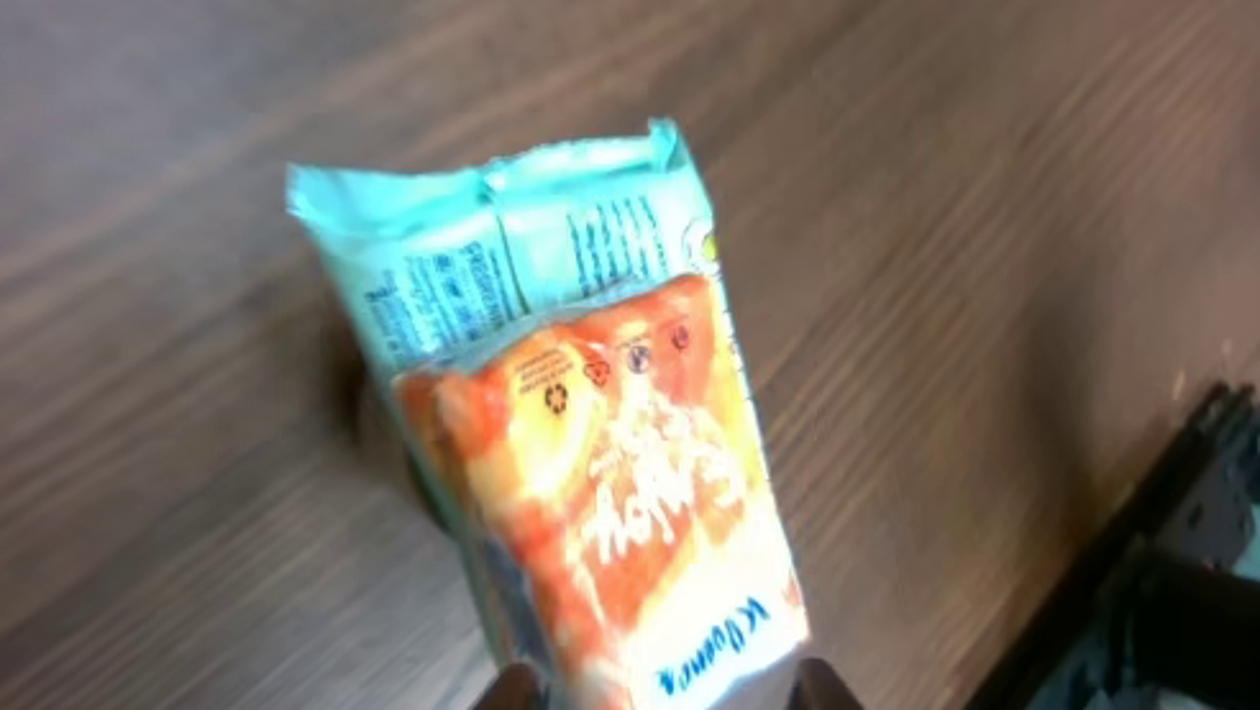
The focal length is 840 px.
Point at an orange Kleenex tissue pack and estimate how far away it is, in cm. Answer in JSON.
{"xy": [577, 413], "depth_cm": 13.1}
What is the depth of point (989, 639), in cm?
39.4
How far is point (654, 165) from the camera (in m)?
0.16
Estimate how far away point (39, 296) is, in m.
0.20
